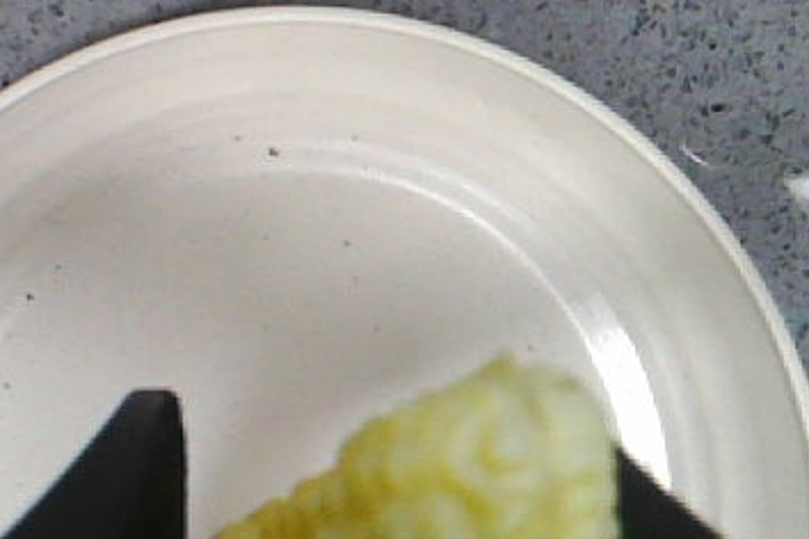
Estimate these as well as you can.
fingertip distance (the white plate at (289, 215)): 10.1 cm.
